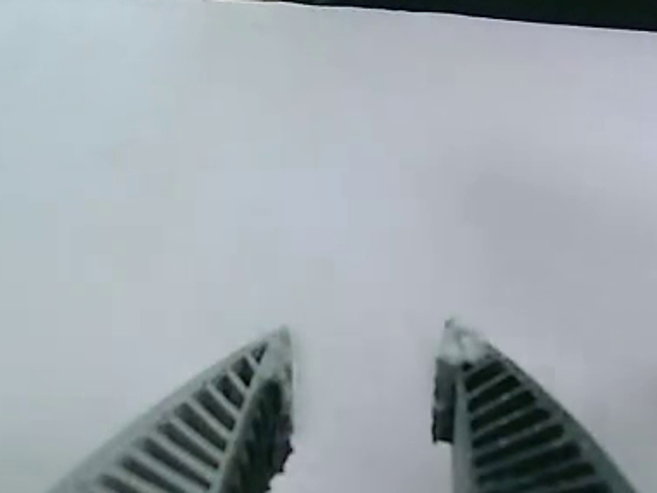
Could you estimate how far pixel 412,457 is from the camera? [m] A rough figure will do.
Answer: 0.25 m
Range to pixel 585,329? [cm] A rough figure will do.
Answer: 28 cm
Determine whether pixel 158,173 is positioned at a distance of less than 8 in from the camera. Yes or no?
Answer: no
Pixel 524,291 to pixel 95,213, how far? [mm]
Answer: 173 mm
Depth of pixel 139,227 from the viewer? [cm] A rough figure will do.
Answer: 32 cm
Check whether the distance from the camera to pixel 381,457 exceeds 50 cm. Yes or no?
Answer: no
